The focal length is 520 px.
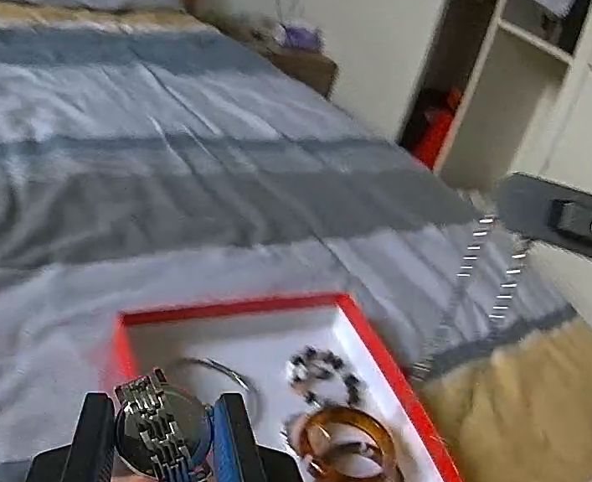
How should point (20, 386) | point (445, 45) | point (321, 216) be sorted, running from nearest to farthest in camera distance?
point (20, 386)
point (321, 216)
point (445, 45)

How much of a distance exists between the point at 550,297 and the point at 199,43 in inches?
38.93

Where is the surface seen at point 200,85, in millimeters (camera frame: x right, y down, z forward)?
(-171, -298, 942)

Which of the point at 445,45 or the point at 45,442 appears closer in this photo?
the point at 45,442

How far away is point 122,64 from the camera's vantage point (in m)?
0.930

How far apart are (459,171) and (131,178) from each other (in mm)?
1472

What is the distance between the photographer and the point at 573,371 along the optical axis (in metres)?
0.545

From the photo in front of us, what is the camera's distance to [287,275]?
504 mm

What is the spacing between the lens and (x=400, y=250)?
2.048 ft

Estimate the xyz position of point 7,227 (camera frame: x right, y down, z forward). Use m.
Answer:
(-0.266, -0.016, 0.425)

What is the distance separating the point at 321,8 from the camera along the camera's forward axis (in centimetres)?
201.5

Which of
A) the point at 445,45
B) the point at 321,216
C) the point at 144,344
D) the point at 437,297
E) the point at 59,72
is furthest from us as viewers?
the point at 445,45

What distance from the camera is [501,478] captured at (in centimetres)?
39.0

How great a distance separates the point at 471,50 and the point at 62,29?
139.4cm

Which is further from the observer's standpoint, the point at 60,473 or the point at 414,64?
the point at 414,64

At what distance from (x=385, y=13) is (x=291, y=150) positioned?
4.048ft

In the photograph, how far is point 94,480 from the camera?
0.080 meters

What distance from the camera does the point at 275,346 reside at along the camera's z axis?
425 millimetres

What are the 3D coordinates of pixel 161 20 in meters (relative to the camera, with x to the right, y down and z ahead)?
(-0.356, -0.640, 1.355)

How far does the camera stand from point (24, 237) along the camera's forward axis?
42.5cm

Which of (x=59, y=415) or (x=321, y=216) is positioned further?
(x=321, y=216)

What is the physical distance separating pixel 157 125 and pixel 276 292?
36.7cm

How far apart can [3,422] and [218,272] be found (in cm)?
24.2
